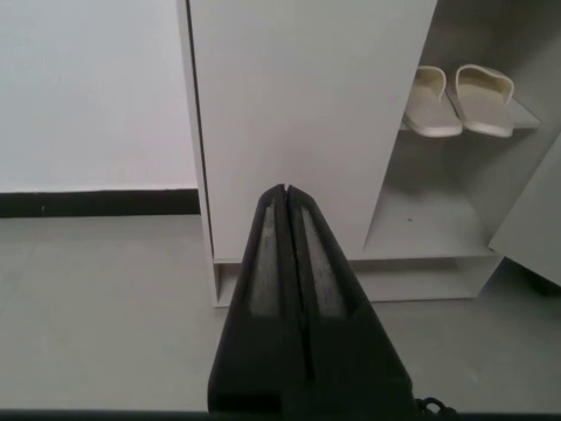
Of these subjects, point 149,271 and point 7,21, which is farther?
point 149,271

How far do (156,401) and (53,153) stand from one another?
594 mm

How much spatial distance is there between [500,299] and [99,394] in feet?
2.86

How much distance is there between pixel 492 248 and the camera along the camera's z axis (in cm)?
76.4

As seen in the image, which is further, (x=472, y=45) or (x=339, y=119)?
(x=472, y=45)

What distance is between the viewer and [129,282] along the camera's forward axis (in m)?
0.84

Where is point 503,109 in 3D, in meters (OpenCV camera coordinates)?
(0.369, -0.168, 0.660)

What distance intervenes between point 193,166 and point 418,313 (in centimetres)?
61.6

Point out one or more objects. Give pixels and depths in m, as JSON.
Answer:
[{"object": "bottom shelf", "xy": [426, 222], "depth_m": 0.819}]

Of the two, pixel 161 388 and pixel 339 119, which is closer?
pixel 339 119

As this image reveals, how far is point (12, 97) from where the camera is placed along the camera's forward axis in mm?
755

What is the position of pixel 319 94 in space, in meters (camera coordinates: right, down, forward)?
(0.049, -0.150, 0.500)

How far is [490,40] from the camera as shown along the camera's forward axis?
79.1 cm

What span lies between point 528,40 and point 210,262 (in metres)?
0.68

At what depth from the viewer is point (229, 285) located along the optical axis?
810mm

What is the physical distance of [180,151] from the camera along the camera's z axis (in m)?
0.88

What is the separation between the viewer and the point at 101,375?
2.292ft

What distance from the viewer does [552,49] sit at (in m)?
0.64
